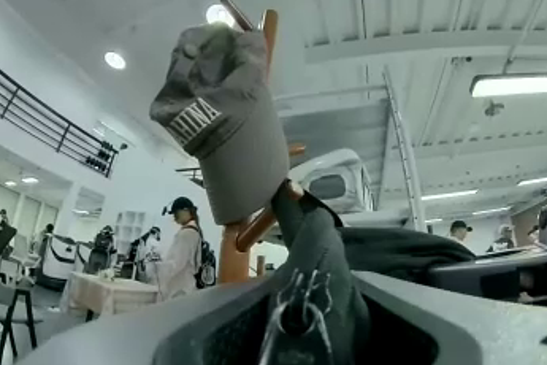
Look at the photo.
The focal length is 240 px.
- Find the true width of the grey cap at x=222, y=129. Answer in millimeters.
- The true width of the grey cap at x=222, y=129 is 107 mm.
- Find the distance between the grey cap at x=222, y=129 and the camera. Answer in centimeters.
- Seen from the camera, the grey cap at x=222, y=129 lies at a depth of 21.5 cm.
